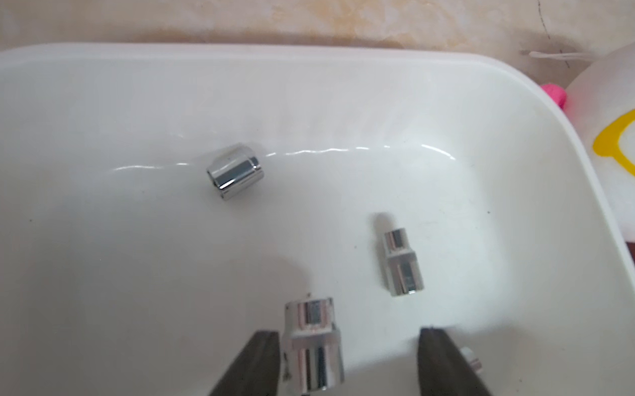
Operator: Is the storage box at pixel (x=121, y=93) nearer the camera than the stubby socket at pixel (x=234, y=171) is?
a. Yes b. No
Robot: a.
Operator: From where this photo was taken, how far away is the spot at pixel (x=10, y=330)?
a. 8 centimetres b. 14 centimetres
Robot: b.
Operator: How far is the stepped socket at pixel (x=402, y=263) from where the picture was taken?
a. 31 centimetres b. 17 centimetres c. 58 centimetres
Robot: b.
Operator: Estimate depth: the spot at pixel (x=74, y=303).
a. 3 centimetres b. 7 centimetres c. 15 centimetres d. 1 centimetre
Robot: c.
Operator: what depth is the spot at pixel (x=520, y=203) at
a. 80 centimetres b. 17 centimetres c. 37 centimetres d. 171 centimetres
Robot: b.
